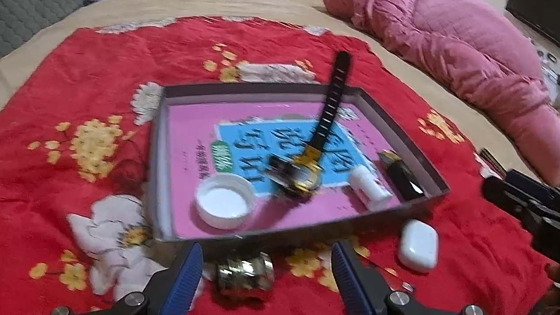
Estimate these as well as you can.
quick one: x, y, z of the small white bottle from the camera in millimetres? axes x right, y down, z forward.

(96, 11, 247)

With the camera at the origin and axes x right, y down, z forward, what are the coordinates of the white lid in millimetres?

(-36, 22, 228)

Give the black lighter's coordinates in the camera frame, in millimetres, with axes x right, y down, z forward.

(150, -2, 278)

Estimate where the brass knob is relative to the camera in 3D, returning x, y, z in millimetres with axes x right, y down, z forward.

(-16, 65, 171)

